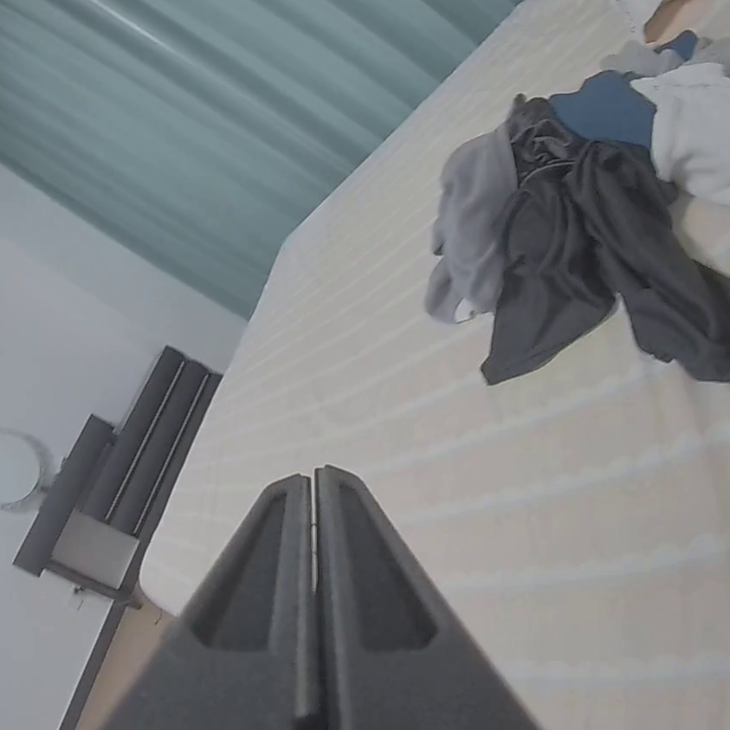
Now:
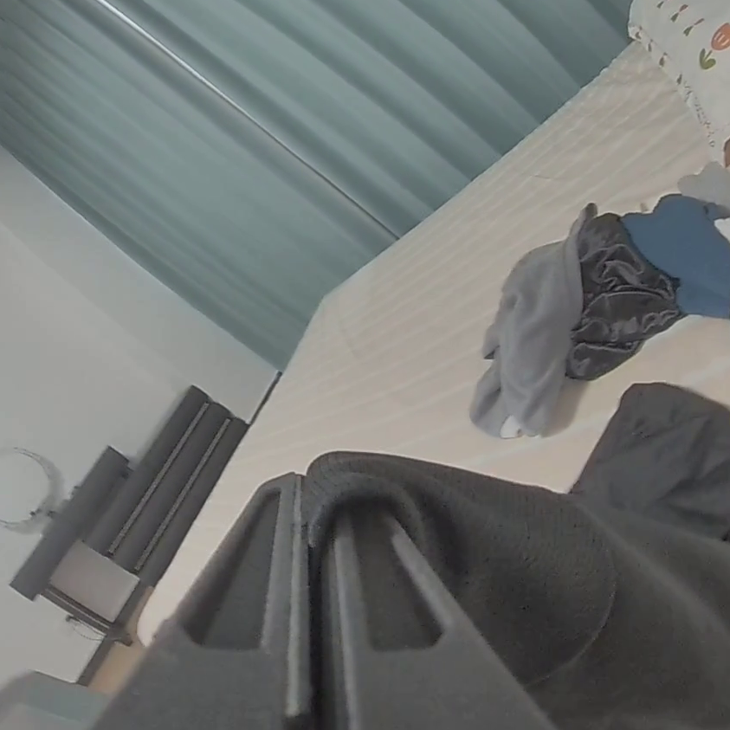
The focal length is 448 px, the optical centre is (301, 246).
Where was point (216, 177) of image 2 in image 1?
[167, 133]
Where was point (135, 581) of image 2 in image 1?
[135, 544]
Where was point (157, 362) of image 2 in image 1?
[129, 326]
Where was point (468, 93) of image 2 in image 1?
[409, 24]
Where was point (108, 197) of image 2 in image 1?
[62, 166]
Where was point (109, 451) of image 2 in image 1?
[93, 420]
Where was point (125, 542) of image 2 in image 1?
[120, 507]
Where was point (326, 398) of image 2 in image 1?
[293, 327]
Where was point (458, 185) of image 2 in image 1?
[405, 114]
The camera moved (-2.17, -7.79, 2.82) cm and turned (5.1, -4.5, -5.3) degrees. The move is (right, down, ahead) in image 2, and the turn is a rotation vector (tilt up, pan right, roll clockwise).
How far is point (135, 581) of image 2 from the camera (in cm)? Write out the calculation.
Same point in image 1: (135, 544)
Lens distortion: too large to triangulate
Estimated depth ≈ 225.4 cm
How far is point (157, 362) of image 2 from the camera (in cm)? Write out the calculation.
Same point in image 1: (129, 326)
Lens distortion: too large to triangulate
Estimated depth ≈ 290.6 cm
